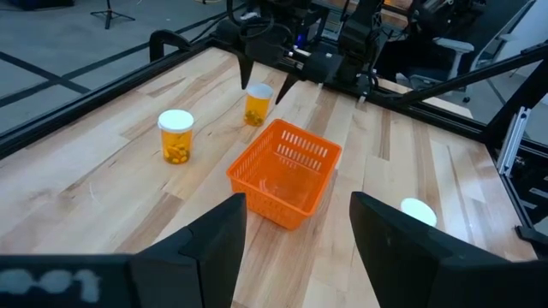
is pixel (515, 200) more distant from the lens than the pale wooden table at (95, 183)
Yes
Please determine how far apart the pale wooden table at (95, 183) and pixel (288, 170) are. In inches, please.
10.3 in
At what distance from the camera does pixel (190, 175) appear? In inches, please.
15.2 in
